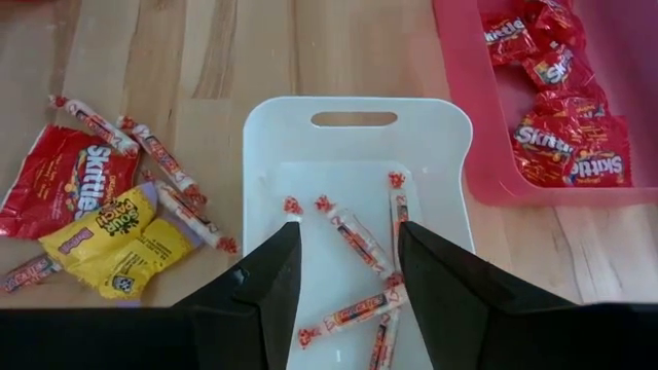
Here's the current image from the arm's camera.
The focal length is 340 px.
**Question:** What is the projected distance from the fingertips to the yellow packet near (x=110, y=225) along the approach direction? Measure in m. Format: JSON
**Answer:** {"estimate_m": 0.089}

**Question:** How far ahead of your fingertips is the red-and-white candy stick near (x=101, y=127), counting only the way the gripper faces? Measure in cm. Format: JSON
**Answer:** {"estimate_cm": 14.2}

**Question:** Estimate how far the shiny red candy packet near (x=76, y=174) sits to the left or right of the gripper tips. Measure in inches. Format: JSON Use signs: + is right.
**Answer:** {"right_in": -7.3}

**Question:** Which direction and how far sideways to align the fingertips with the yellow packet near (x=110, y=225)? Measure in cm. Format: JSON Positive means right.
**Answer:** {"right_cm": -14.7}

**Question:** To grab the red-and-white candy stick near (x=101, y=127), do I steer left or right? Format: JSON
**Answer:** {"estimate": "left"}

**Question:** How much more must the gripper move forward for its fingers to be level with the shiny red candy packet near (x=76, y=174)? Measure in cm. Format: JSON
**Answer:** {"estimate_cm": 12.1}

